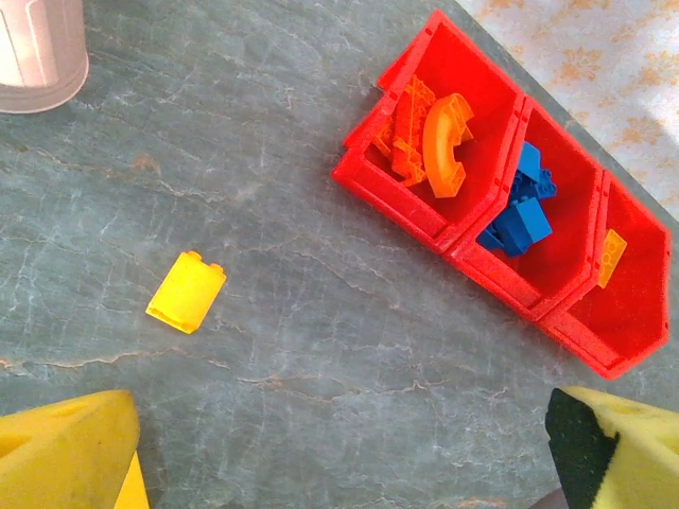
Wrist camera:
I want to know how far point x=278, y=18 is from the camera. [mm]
385 mm
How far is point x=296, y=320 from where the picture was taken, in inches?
12.5 in
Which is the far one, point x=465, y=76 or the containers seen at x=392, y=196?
Point x=465, y=76
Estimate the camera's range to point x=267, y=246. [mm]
321 mm
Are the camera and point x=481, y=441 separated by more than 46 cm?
No
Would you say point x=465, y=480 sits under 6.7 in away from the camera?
No
